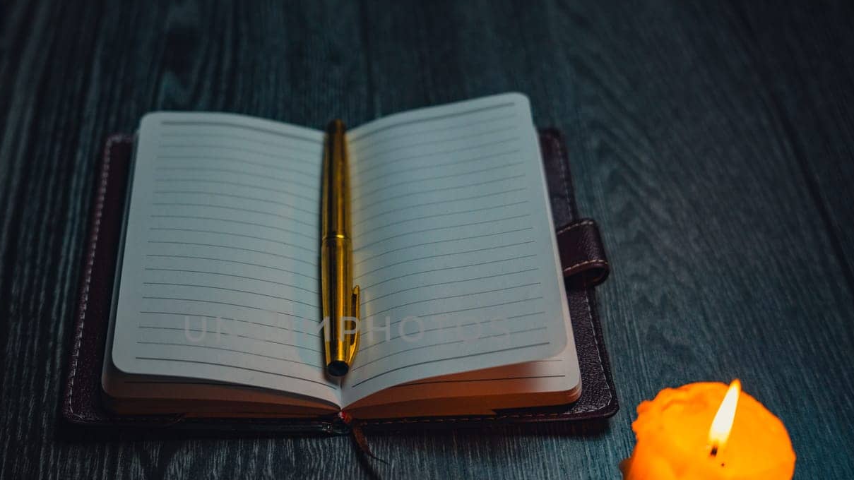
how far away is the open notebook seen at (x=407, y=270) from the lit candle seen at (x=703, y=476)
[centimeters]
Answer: About 16.5 cm, straight-line.
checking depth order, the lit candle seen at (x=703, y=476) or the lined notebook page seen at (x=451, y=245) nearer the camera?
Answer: The lit candle is closer.
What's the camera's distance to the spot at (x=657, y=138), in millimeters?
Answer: 756 mm.
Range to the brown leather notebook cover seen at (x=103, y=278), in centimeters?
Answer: I'd estimate 68.2 cm.
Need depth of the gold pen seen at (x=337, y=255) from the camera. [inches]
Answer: 25.9 in.
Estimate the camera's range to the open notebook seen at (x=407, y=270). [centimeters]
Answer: Around 65.0 cm.
